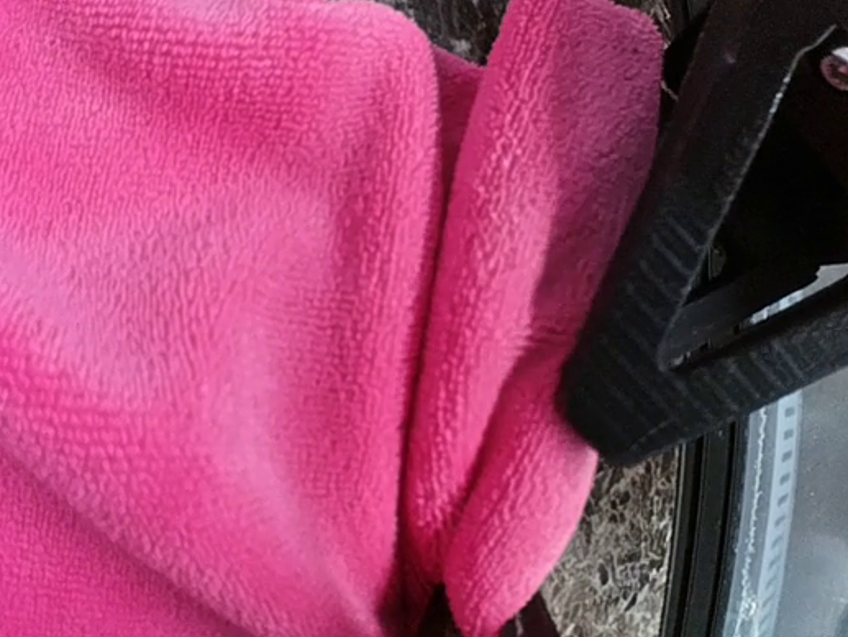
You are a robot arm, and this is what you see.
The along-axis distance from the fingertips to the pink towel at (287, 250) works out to 1.3 cm.
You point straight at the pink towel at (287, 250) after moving 3.0 cm to the left and 6.1 cm up.
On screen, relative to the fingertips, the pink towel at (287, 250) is higher.
